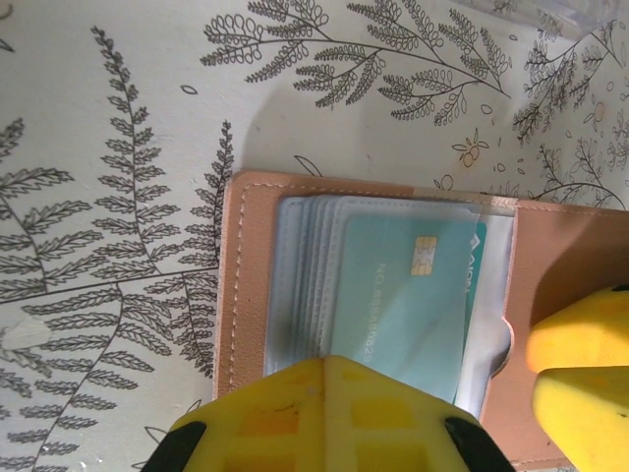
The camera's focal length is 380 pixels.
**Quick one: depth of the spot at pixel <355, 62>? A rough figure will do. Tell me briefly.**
Looking through the camera, the spot at pixel <355, 62> is about 4 in away.

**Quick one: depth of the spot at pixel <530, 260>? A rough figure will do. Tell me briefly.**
Looking through the camera, the spot at pixel <530, 260> is about 5 in away.

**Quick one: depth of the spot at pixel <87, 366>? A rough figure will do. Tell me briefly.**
Looking through the camera, the spot at pixel <87, 366> is about 3 in away.

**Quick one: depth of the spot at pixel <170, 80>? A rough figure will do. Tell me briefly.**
Looking through the camera, the spot at pixel <170, 80> is about 3 in away.

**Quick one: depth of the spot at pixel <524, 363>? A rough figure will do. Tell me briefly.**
Looking through the camera, the spot at pixel <524, 363> is about 5 in away.

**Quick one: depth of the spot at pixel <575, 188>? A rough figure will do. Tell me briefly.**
Looking through the camera, the spot at pixel <575, 188> is about 7 in away.

